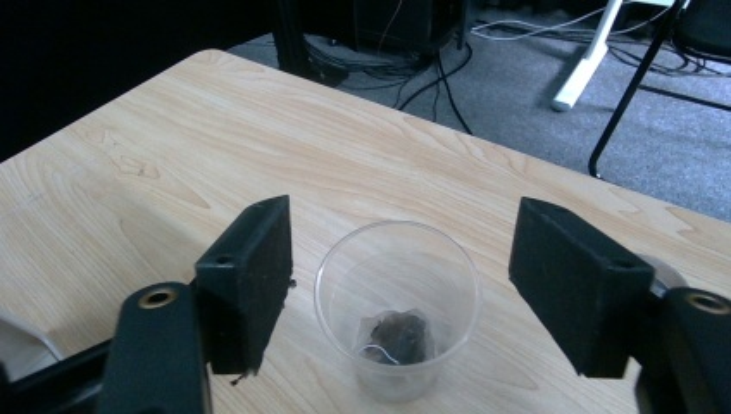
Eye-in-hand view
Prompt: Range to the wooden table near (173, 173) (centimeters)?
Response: 35.3

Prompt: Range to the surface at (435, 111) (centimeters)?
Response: 138.0

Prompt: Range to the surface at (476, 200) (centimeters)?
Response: 30.9

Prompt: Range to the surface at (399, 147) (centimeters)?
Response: 35.7

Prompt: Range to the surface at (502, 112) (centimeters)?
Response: 135.3

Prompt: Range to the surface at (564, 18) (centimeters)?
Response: 173.4

